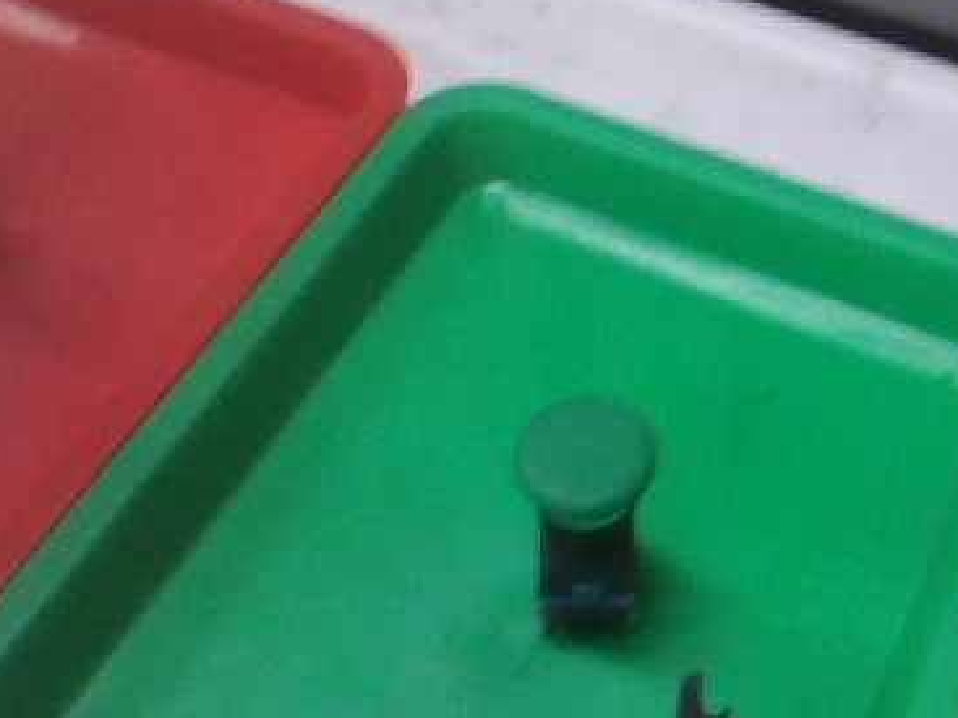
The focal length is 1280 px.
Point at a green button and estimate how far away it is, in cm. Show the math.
Pixel: (588, 445)
Endpoints: (528, 491), (651, 429)
Size in the image = sqrt((651 - 528)^2 + (491 - 429)^2) = 138 px
True size ≈ 3.7 cm
Distance = focal length * true size / size in the image = 1280 * 3.7 / 138 = 34.3 cm
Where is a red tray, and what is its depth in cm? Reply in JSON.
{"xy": [142, 118], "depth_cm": 50.6}
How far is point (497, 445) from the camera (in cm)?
42.9
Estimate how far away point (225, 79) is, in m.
0.519
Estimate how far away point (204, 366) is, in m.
0.407
